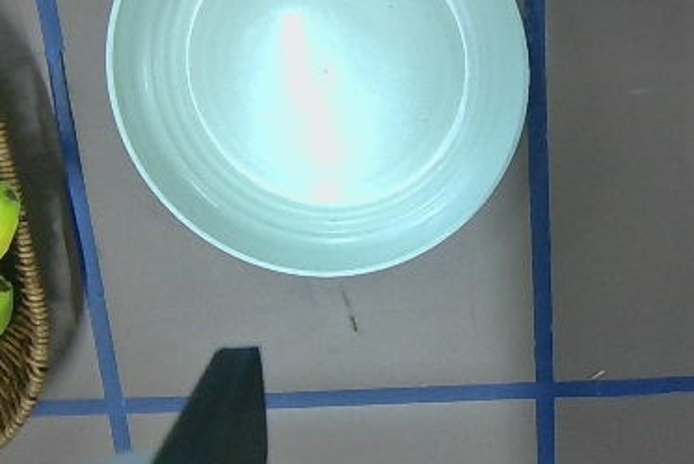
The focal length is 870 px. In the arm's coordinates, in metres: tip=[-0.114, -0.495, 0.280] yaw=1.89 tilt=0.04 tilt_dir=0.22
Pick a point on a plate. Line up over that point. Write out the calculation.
Plate: pixel (320, 64)
Spot straight below the gripper: (500, 101)
Error right in the picture ≈ -0.086 m
Error up in the picture ≈ 0.017 m
Picture right, in the arm's axes = (cos(yaw), sin(yaw)) = (cos(1.89), sin(1.89)) = (-0.314, 0.949)
Picture up, in the arm's axes = (-sin(yaw), cos(yaw)) = (-0.949, -0.314)
Move = error right · picture right + error up · picture up = -0.086 · (-0.314, 0.949) + 0.017 · (-0.949, -0.314) = (0.011, -0.087) m
New position = tip + move = (-0.114, -0.495) + (0.011, -0.087) = (-0.103, -0.582) m
Distance to move = √(0.011² + (-0.087)²) = 0.088 m
Lined up before the move (within 0.02 m)? 0.088 ≥ 0.02, so no
